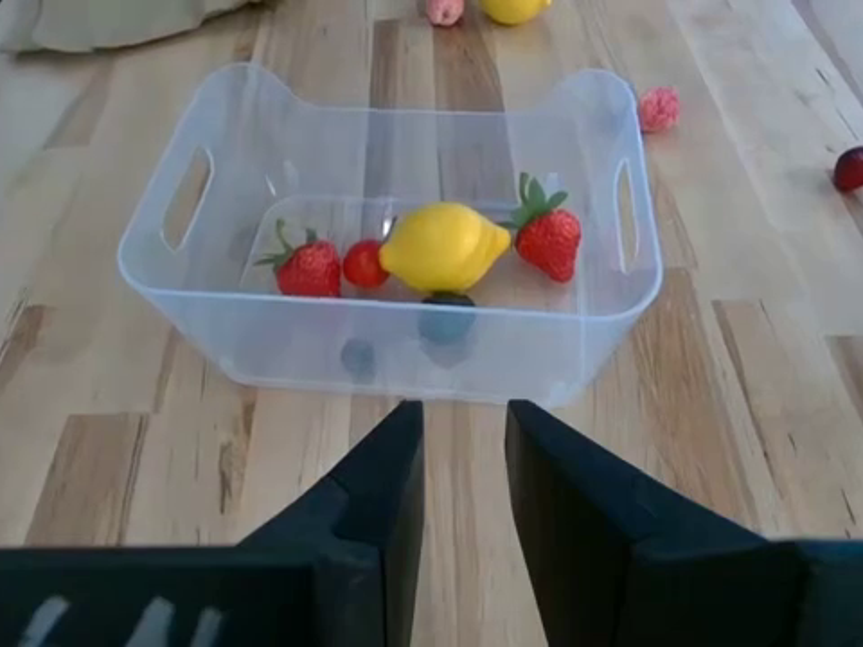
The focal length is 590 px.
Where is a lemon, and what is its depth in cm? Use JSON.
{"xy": [443, 247], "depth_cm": 26.9}
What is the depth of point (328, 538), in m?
0.060
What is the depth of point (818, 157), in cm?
34.6
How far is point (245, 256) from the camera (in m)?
0.319
